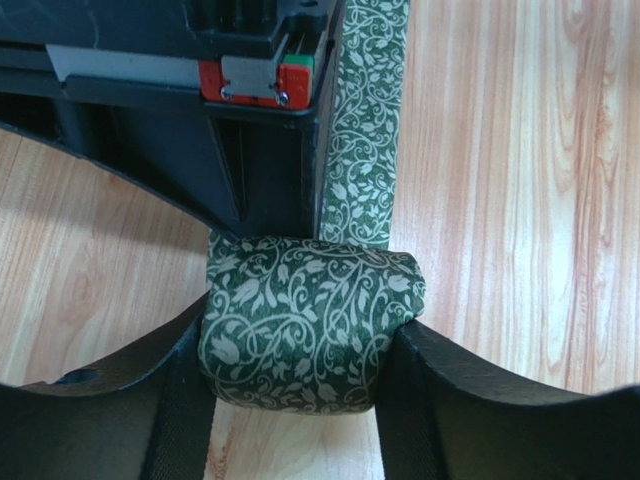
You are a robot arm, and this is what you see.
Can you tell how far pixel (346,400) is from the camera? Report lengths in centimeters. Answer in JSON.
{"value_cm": 11.1}

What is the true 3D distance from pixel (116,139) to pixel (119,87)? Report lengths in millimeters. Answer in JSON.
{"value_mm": 32}

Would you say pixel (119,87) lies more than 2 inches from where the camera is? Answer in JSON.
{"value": true}

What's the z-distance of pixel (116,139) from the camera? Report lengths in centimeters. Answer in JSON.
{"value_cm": 11.1}

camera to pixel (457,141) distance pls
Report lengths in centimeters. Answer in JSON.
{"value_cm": 18.9}

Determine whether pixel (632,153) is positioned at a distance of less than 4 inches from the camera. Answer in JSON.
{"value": false}

